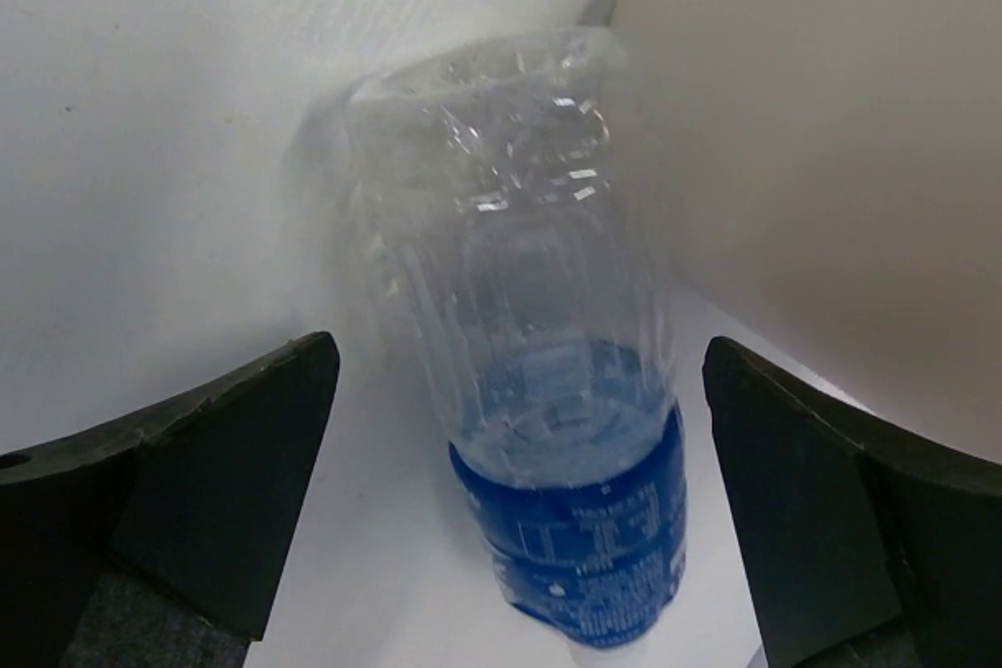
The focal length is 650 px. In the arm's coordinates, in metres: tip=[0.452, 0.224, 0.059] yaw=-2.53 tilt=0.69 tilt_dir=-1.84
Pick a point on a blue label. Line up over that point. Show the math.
Blue label: pixel (587, 556)
Spot straight below the gripper: (444, 282)
Gap right in the image ≈ 0.008 m
Gap up in the image ≈ -0.055 m
Image right, in the arm's axes = (cos(yaw), sin(yaw)) = (cos(-2.53), sin(-2.53)) = (-0.819, -0.574)
Image up, in the arm's axes = (-sin(yaw), cos(yaw)) = (0.574, -0.819)
Move = gap right × image right + gap up × image up = 0.008 × (-0.819, -0.574) + (-0.055) × (0.574, -0.819) = (-0.038, 0.040) m
Goal = tip + move = (0.452, 0.224) + (-0.038, 0.040) = (0.414, 0.264) m
Length of the move = √((-0.038)² + 0.040²) = 0.055 m
Lined up before the move (within 0.02 m)? 0.055 ≥ 0.02, so no
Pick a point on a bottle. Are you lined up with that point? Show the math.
Bottle: pixel (496, 193)
Spot straight below the gripper: (444, 282)
Gap right in the image ≈ 0.018 m
Gap up in the image ≈ 0.022 m
Image right, in the arm's axes = (cos(yaw), sin(yaw)) = (cos(-2.53), sin(-2.53)) = (-0.819, -0.574)
Image up, in the arm's axes = (-sin(yaw), cos(yaw)) = (0.574, -0.819)
Move = gap right × image right + gap up × image up = 0.018 × (-0.819, -0.574) + 0.022 × (0.574, -0.819) = (-0.002, -0.028) m
Goal = tip + move = (0.452, 0.224) + (-0.002, -0.028) = (0.450, 0.196) m
Length of the move = √((-0.002)² + (-0.028)²) = 0.028 m
Lined up (within 0.02 m)? 0.028 ≥ 0.02, so no
